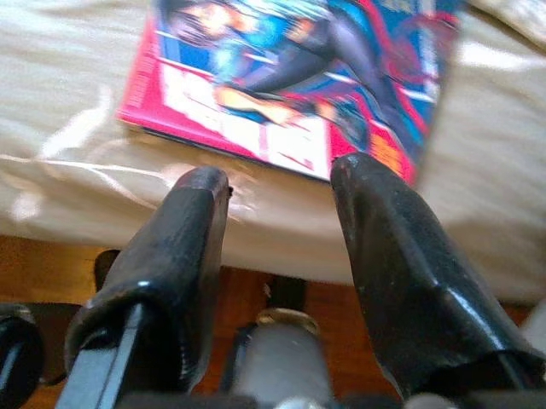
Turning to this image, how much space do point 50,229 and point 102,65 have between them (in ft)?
0.446

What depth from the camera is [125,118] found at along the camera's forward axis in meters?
0.229

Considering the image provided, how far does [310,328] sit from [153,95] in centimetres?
24.6

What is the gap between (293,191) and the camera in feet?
0.741

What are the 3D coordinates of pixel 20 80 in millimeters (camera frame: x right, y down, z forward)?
(-181, -89, 245)

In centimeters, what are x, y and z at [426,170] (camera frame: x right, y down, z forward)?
(10.2, -2.0, 21.6)

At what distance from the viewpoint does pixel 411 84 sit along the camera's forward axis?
22.0 centimetres

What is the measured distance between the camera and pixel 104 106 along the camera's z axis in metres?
0.239

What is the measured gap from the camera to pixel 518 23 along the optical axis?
0.714ft

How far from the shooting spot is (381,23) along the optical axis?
22.4cm

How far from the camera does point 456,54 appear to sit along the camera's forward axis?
0.725ft

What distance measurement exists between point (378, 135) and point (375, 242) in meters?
0.166

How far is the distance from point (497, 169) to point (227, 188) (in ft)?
0.651

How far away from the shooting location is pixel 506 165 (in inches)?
8.44

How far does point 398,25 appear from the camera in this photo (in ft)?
0.735

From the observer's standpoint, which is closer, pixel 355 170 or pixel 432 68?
pixel 355 170

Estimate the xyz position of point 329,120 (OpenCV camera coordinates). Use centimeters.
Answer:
(4.0, -5.3, 22.0)

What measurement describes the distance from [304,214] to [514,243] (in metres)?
0.145

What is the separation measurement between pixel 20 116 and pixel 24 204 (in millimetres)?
66

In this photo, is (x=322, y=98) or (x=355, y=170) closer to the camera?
(x=355, y=170)
